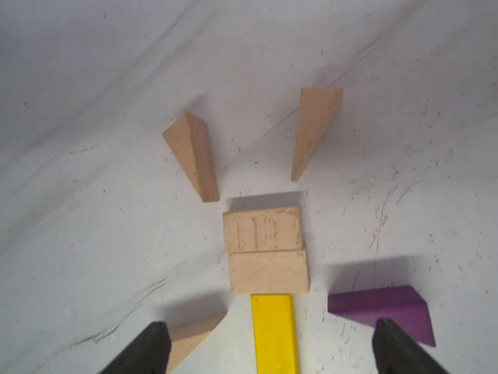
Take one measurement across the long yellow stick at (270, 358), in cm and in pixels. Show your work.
Actual size ≈ 3.2 cm
Endpoints: (256, 360), (298, 356)
Size in the image = √((298 - 256)² + (360 - 356)²) = 42 px
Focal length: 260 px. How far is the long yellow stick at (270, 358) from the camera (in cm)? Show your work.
Distance = focal length · actual size / size in the image = 260 · 3.2 / 42 = 19.8 cm
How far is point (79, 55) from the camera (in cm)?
25.4
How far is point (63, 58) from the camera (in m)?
0.259
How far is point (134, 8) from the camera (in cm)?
24.2
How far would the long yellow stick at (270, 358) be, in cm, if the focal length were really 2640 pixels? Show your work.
Distance = focal length · actual size / size in the image = 2640 · 3.2 / 42 = 201.1 cm
